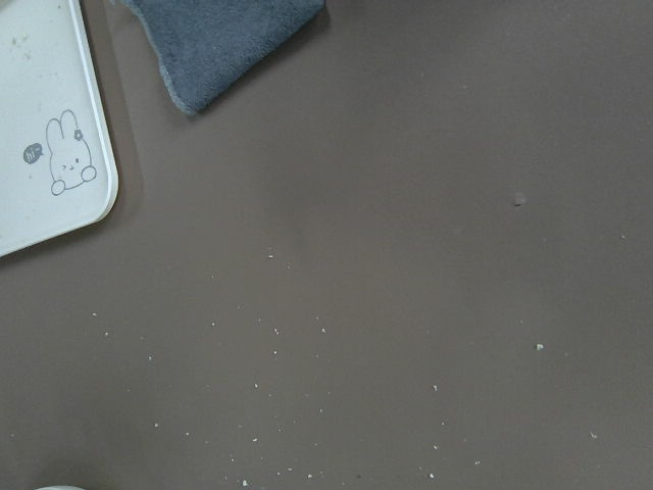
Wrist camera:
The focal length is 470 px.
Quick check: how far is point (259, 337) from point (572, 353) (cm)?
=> 19.3 centimetres
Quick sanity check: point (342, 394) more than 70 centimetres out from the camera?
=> no
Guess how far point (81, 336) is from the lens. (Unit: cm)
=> 41.4 centimetres
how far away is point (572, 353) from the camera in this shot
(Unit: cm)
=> 24.0 centimetres
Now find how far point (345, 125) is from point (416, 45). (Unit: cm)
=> 5.9 centimetres
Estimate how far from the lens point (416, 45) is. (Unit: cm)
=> 26.1 centimetres
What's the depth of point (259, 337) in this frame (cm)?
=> 32.7 centimetres
